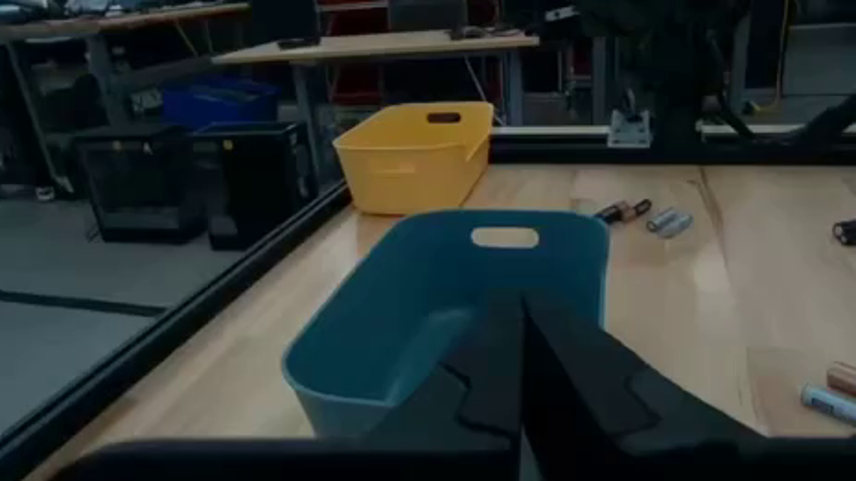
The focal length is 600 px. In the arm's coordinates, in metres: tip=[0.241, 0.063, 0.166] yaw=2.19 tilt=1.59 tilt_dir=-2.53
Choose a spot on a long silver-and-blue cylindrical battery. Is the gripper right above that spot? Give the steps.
Long silver-and-blue cylindrical battery: pixel (820, 400)
Going straight down, the gripper lands: below the image
Gap right in the image ≈ 0.176 m
Gap up in the image ≈ 0.176 m
Image right, in the arm's axes = (cos(yaw), sin(yaw)) = (cos(2.19), sin(2.19)) = (-0.580, 0.814)
Image up, in the arm's axes = (-sin(yaw), cos(yaw)) = (-0.814, -0.580)
Move = gap right · image right + gap up · image up = 0.176 · (-0.580, 0.814) + 0.176 · (-0.814, -0.580) = (-0.245, 0.041) m
New position = tip + move = (0.241, 0.063) + (-0.245, 0.041) = (-0.004, 0.104) m
Length of the move = √((-0.245)² + 0.041²) = 0.248 m
Lined up (within 0.02 m)? 0.248 ≥ 0.02, so no
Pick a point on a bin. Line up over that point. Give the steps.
Bin: pixel (381, 332)
Going straight down, the gripper lands: below the image
Gap right in the image ≈ -0.069 m
Gap up in the image ≈ 0.229 m
Image right, in the arm's axes = (cos(yaw), sin(yaw)) = (cos(2.19), sin(2.19)) = (-0.580, 0.814)
Image up, in the arm's axes = (-sin(yaw), cos(yaw)) = (-0.814, -0.580)
Move = gap right · image right + gap up · image up = -0.069 · (-0.580, 0.814) + 0.229 · (-0.814, -0.580) = (-0.146, -0.189) m
New position = tip + move = (0.241, 0.063) + (-0.146, -0.189) = (0.095, -0.126) m
Length of the move = √((-0.146)² + (-0.189)²) = 0.239 m
Already lined up (within 0.02 m)? 0.239 ≥ 0.02, so no
